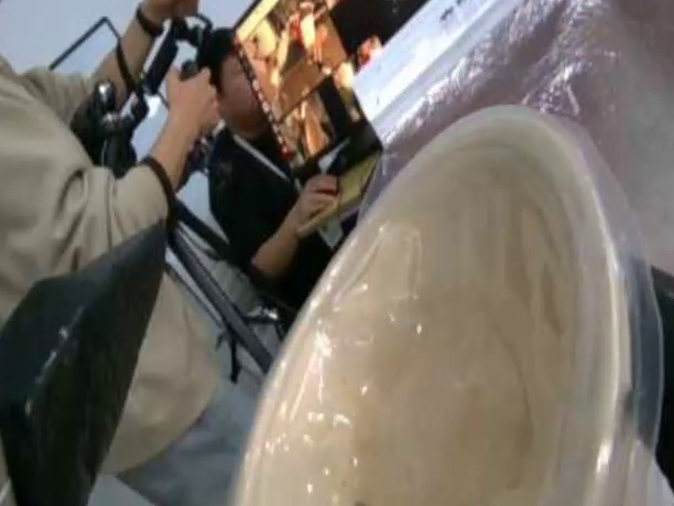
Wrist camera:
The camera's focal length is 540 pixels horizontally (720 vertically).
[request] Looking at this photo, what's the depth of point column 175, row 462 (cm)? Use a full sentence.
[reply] From the lens, point column 175, row 462 is about 102.1 cm away.
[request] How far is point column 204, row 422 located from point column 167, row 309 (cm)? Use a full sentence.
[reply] The distance from point column 204, row 422 to point column 167, row 309 is 18.0 cm.
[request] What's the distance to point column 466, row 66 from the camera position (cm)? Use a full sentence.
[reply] The z-distance from the camera to point column 466, row 66 is 31.5 cm.
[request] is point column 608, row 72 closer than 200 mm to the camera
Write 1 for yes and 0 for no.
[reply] 0
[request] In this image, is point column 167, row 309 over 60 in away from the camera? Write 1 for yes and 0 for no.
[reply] 0
